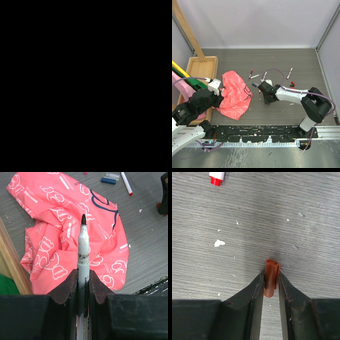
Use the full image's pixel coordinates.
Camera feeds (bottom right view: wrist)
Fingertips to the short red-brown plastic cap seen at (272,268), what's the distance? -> Distance is 17 mm.
